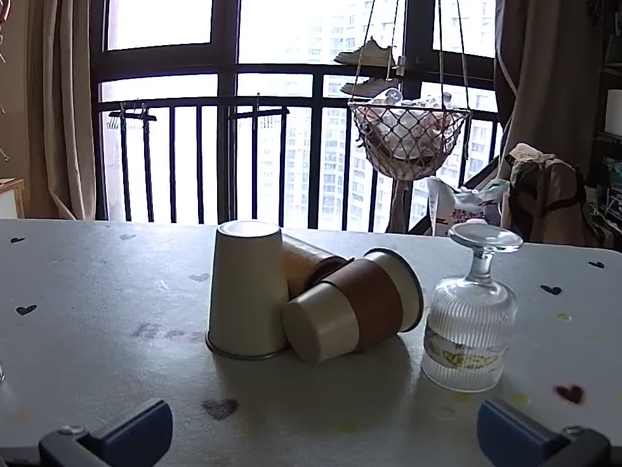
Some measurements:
Width across the beige cup located at column 249, row 282, please. A rough figure will do. Write numbers in words. -> six centimetres
Checking: how far is the beige cup located at column 249, row 282 from my camera right now? A rough figure will do. Write numbers in words. -> thirty-nine centimetres
What is the longest dimension of the beige cup located at column 249, row 282? A rough figure will do. Write numbers in words. -> twelve centimetres
